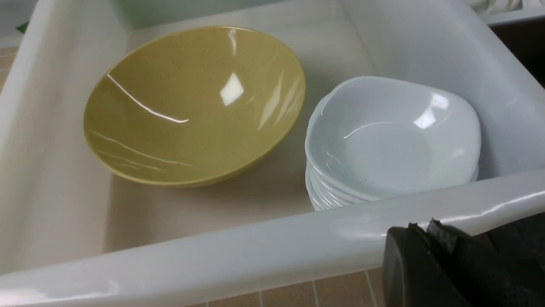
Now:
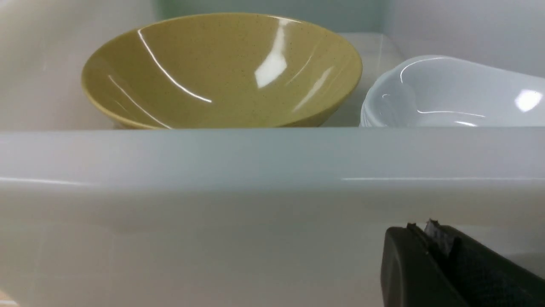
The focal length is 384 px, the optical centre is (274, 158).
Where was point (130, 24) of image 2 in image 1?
[101, 51]
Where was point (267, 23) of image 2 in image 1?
[223, 38]
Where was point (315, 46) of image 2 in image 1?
[267, 56]
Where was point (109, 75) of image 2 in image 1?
[104, 128]
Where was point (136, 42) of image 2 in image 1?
[116, 85]
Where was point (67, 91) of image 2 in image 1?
[76, 151]
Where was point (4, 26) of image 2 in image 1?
[23, 136]
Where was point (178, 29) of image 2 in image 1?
[146, 60]
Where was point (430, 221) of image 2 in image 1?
on the gripper
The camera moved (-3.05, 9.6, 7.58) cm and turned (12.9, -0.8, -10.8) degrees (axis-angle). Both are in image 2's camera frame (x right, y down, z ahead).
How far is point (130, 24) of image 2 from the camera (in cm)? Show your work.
In image 1: (101, 51)
Lens distortion: small
With the camera's turn undone = (101, 51) rotated by (-12.9, 0.8, 10.8) degrees = (129, 112)
Disparity in y = 112 - 24 = 88 px
Pixels from centre = 112 - 158 = -46 px
Depth = (focal length * move down - pixels from centre * move ahead) / disparity = (384 * 9.6 - (-46) * 7.58) / 88 = (3686.4 - (-348.68)) / 88 = 4035.08 / 88 = 45.9 cm
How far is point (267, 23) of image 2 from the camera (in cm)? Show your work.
In image 1: (223, 38)
Lens distortion: small
With the camera's turn undone = (223, 38) rotated by (-12.9, 0.8, 10.8) degrees = (245, 121)
Disparity in y = 121 - 23 = 98 px
Pixels from centre = 121 - 158 = -37 px
Depth = (focal length * move down - pixels from centre * move ahead) / disparity = (384 * 9.6 - (-37) * 7.58) / 98 = (3686.4 - (-280.46)) / 98 = 3966.86 / 98 = 40.5 cm
